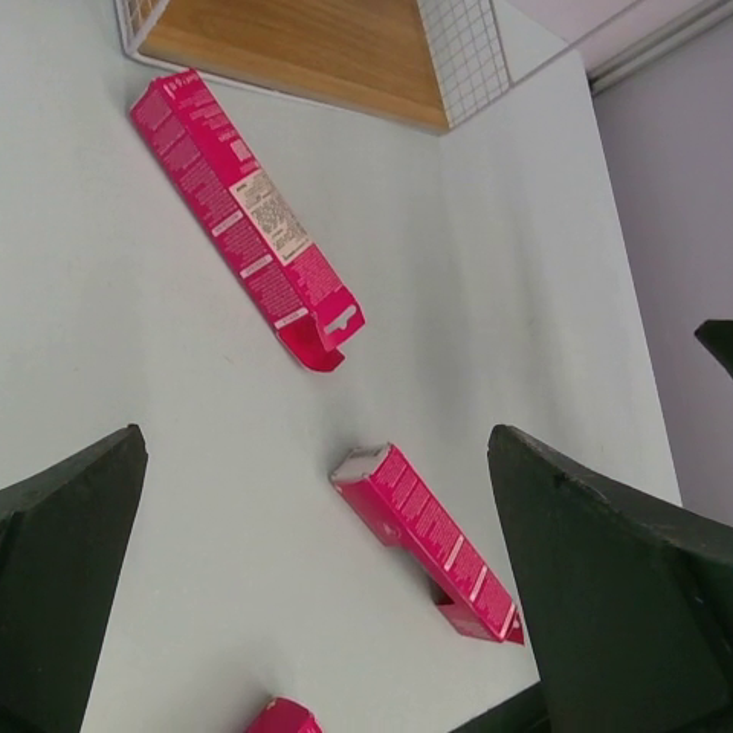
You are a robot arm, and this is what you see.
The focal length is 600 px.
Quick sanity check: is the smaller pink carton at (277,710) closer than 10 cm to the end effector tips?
No.
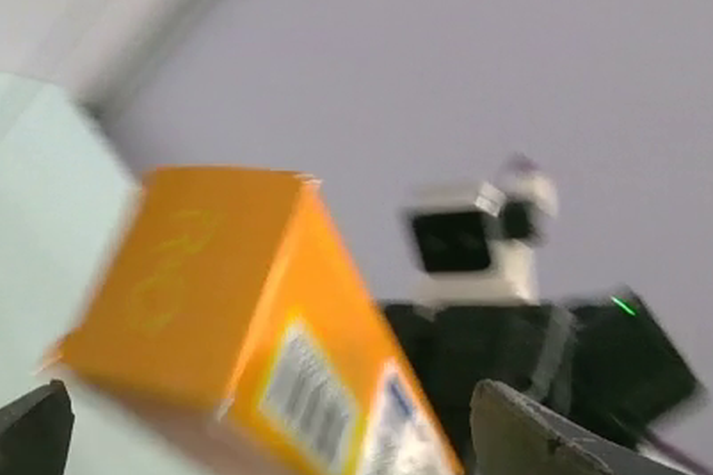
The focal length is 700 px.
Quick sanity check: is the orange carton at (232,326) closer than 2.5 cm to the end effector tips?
No.
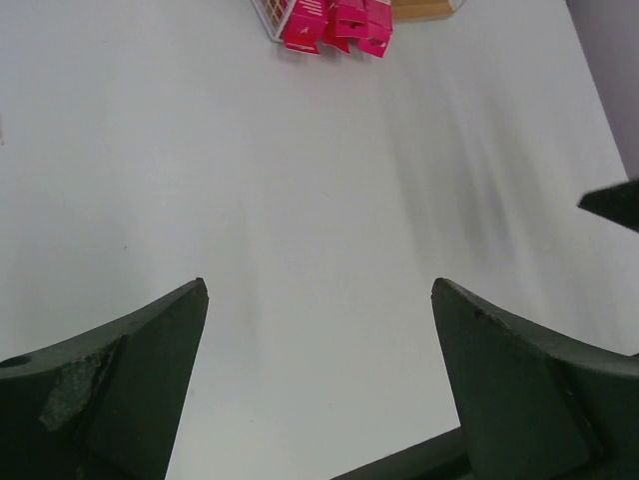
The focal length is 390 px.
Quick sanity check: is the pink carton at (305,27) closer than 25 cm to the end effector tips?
No.
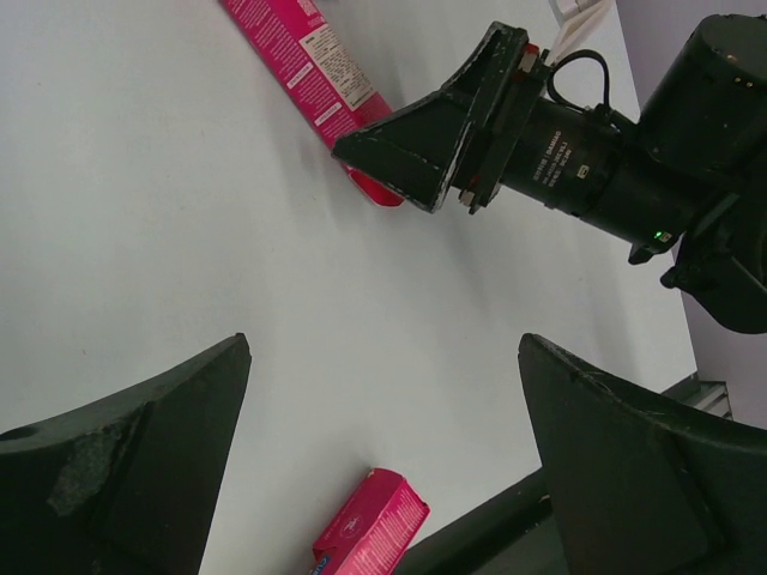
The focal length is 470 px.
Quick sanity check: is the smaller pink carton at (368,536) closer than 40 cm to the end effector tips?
Yes.
